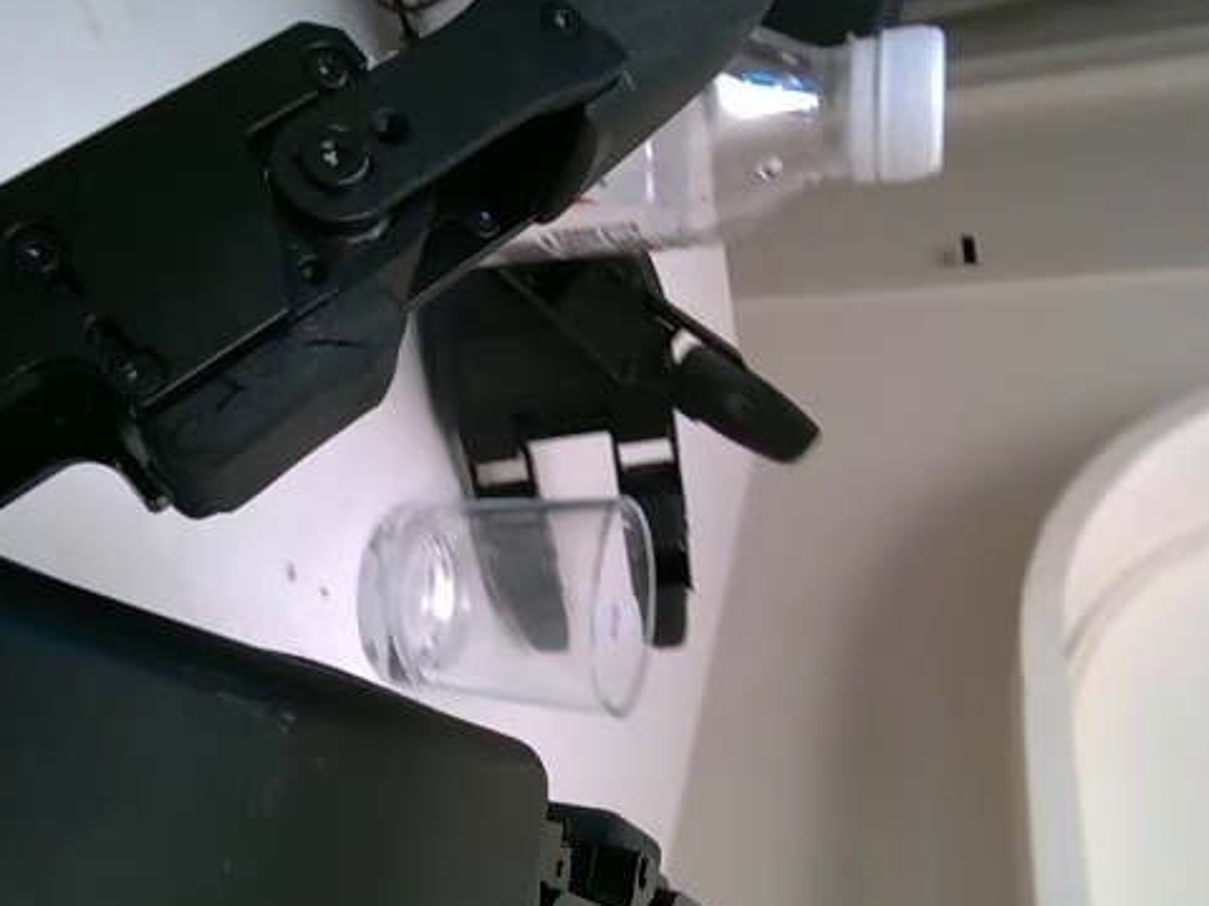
Measure the cap for me, longest side. Answer in centimeters. Number only.

3

Width of the cap please. Answer in centimeters. Number only.

2

So how far away from us is the cap in this picture? Answer in centimeters. Number only.

21

Estimate the distance between the camera and the bottle. Answer in centimeters. Number only.

22

